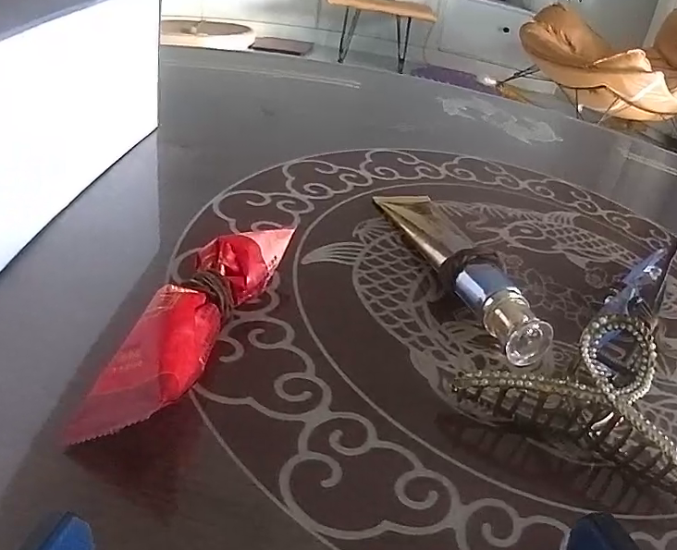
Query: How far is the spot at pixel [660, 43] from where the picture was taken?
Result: 2.057 m
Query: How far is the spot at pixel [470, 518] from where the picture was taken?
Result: 0.158 m
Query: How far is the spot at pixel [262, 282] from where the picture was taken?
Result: 0.217 m
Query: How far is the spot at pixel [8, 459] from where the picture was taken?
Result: 0.149 m
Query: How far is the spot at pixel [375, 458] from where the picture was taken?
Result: 0.173 m
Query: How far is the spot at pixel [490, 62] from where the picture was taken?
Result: 2.597 m
